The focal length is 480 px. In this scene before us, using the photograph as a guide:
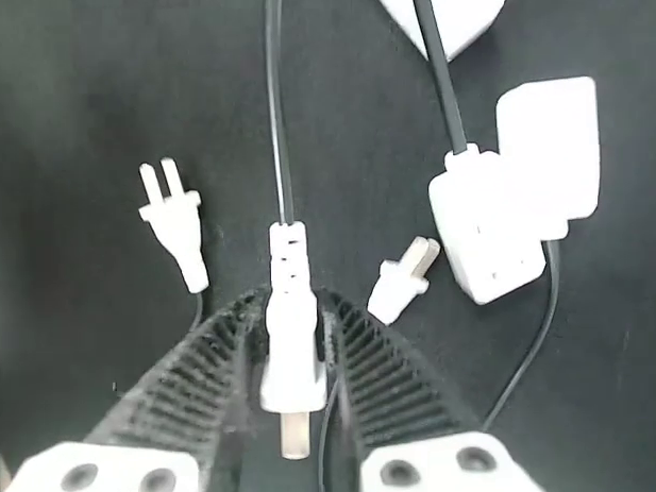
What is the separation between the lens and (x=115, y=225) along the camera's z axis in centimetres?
20.4

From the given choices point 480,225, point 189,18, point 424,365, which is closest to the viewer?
point 424,365

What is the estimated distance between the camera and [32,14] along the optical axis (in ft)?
0.647

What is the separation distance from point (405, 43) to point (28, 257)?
0.183 m

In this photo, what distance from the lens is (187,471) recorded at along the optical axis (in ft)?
0.240

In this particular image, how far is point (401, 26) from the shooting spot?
192 millimetres

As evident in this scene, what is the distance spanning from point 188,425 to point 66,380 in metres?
0.157

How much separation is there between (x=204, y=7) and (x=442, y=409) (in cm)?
18.1

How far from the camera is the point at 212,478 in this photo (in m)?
0.077

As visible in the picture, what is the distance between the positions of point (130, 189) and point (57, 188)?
0.031 m

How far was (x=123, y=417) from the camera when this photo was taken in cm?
8.6

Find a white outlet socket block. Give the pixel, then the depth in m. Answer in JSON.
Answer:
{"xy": [518, 205], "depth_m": 0.182}

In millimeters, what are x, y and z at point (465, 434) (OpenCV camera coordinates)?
(23, 31, 81)

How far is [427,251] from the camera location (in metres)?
0.193

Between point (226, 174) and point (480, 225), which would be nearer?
point (480, 225)

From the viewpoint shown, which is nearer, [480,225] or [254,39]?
[480,225]

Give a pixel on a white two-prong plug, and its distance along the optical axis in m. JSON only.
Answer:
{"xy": [293, 352], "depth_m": 0.117}

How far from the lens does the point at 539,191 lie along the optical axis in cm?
18.3

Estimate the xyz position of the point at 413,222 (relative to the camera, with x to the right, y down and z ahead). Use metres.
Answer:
(0.036, -0.010, 0.202)
